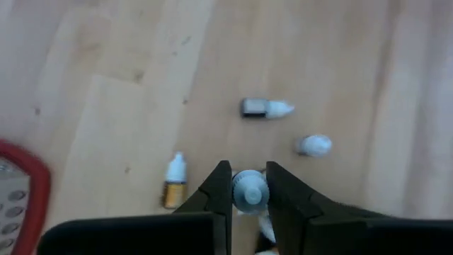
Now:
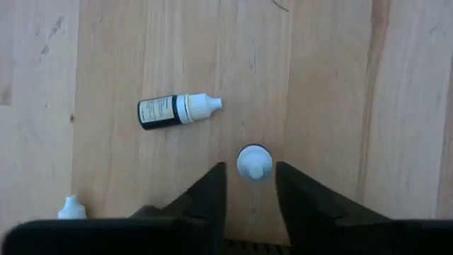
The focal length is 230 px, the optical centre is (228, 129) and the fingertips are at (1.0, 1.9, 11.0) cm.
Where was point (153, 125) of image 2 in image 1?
[249, 115]
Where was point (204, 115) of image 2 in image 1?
[281, 115]
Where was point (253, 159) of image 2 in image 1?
[319, 142]
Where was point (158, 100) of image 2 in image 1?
[257, 100]
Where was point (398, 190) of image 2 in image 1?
[382, 183]
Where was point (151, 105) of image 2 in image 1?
[252, 102]
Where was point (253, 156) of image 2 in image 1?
[319, 140]
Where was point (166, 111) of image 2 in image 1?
[260, 108]
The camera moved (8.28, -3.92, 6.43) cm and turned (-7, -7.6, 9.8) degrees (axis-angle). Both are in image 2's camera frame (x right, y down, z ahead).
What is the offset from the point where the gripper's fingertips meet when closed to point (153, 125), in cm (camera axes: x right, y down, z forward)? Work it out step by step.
Match in image 1: (249, 115)
Lens distortion: small
With the camera's turn undone = (249, 115) rotated by (7, 7.6, -9.8) degrees = (276, 80)
Parallax in x = 276 - 153 = 123 px
Pixels from centre = 276 - 228 = 48 px
Depth = (focal length × move right - pixels from centre × move ahead) / parallax = (230 × 8.28 - 48 × 6.43) / 123 = (1904.4 - 308.64) / 123 = 1595.76 / 123 = 13.0 cm
Right of the camera = (x - centre x) × depth / focal length = (153 - 228) × 13.0 / 230 = -4.2 cm
Down from the camera = (y - centre y) × depth / focal length = (125 - 129) × 13.0 / 230 = -0.2 cm
From the fingertips = (right, down, depth) - fingertips = (-4.2, -0.2, 13.0) - (1.0, 1.9, 11.0) = (-5.2, -2.1, 2.0) cm
Would closing now pinch that exact spot? no
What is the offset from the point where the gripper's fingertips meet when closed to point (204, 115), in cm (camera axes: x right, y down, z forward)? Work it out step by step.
Match in image 1: (281, 115)
Lens distortion: small
With the camera's turn undone = (281, 115) rotated by (7, 7.6, -9.8) degrees = (310, 73)
Parallax in x = 310 - 204 = 106 px
Pixels from centre = 310 - 228 = 82 px
Depth = (focal length × move right - pixels from centre × move ahead) / parallax = (230 × 8.28 - 82 × 6.43) / 106 = (1904.4 - 527.26) / 106 = 1377.14 / 106 = 13.0 cm
Right of the camera = (x - centre x) × depth / focal length = (204 - 228) × 13.0 / 230 = -1.4 cm
Down from the camera = (y - centre y) × depth / focal length = (115 - 129) × 13.0 / 230 = -0.8 cm
From the fingertips = (right, down, depth) - fingertips = (-1.4, -0.8, 13.0) - (1.0, 1.9, 11.0) = (-2.4, -2.7, 2.0) cm
Would closing now pinch that exact spot? no
